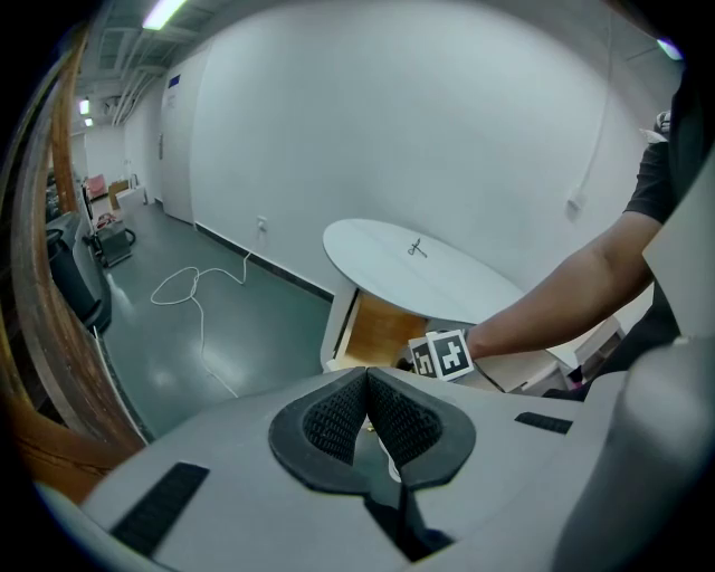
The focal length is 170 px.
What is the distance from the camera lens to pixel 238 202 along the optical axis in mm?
1166

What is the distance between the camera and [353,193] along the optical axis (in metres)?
0.865

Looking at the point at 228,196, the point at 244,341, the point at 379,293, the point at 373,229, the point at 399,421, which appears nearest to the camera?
the point at 399,421

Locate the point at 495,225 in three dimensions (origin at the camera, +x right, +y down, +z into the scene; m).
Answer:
(0.669, -0.297, 0.689)

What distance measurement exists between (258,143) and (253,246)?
0.837 m

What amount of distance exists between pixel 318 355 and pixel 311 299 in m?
0.474

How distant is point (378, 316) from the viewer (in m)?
0.566

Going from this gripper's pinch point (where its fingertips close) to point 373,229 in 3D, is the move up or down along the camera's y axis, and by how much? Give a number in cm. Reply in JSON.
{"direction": "up", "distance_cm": 26.4}

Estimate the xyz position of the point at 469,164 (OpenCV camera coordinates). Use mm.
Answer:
(501, -555, 606)

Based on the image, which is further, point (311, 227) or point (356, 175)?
point (311, 227)

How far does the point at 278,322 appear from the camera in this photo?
1079mm

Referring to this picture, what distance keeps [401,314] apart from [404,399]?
1.599 feet

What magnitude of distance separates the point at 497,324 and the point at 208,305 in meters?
1.494

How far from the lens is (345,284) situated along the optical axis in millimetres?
520

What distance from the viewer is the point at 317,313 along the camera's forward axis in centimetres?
124.1

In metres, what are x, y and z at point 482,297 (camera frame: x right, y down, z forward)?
(0.389, 0.043, 0.478)

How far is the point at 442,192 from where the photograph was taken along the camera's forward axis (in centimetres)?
71.5

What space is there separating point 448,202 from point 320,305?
1103 mm

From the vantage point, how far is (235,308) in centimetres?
102.4

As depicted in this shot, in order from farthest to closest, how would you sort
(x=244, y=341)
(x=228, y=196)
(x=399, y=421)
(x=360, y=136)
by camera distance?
(x=228, y=196) > (x=244, y=341) > (x=360, y=136) > (x=399, y=421)

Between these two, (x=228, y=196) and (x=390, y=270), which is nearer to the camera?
(x=390, y=270)

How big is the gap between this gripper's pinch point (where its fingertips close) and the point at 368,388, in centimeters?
1.8

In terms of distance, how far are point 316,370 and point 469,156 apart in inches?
54.35

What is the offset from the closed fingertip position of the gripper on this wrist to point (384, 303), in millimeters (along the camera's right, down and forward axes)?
(38, -16, 216)

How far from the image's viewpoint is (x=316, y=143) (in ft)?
2.549

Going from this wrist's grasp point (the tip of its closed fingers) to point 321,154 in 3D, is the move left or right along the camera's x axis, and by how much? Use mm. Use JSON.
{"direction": "left", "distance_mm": 235}
